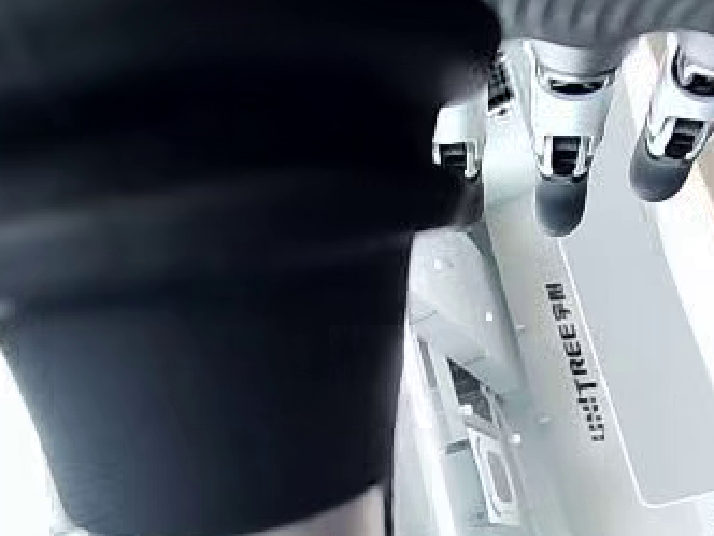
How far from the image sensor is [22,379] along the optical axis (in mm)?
67

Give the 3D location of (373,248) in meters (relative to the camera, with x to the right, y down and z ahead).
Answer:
(0.002, -0.002, 0.070)

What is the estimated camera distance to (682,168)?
149mm

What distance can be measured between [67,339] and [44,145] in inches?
0.64

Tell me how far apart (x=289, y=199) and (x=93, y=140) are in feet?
0.05

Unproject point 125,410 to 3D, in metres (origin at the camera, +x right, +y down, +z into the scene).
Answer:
(-0.020, 0.013, 0.059)

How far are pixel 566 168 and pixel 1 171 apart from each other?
0.15 meters

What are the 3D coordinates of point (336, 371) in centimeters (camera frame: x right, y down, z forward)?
(-0.2, 1.0, 6.4)

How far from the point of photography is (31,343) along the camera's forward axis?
2.44 inches

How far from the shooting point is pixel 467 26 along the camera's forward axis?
7.0 centimetres

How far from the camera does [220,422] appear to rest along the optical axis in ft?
0.19

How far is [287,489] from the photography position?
0.06m

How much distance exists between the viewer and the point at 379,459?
0.07 m

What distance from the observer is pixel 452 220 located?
0.08 metres

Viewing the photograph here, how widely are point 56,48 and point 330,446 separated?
0.04m

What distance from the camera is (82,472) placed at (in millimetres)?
64
